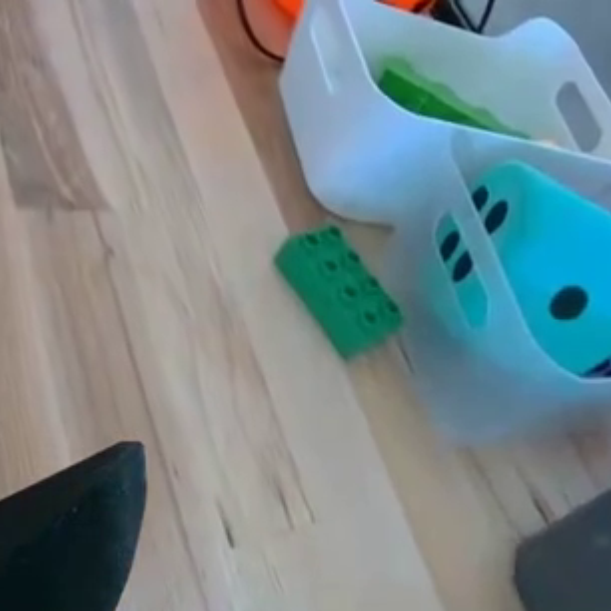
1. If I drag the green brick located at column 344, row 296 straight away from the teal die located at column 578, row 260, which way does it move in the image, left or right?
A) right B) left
B
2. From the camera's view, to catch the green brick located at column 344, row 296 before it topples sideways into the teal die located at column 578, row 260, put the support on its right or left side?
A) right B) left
A
